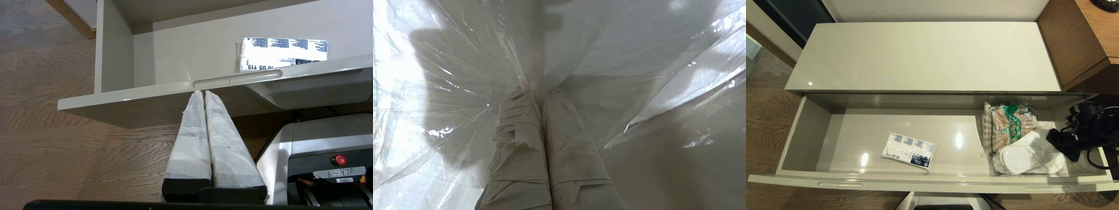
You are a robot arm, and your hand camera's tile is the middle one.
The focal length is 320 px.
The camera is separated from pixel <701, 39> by 0.153 m.
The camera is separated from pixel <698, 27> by 0.150 m.
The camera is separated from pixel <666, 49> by 0.153 m.
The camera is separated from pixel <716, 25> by 0.150 m.
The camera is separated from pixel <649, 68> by 0.156 m.
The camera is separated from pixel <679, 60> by 0.157 m.
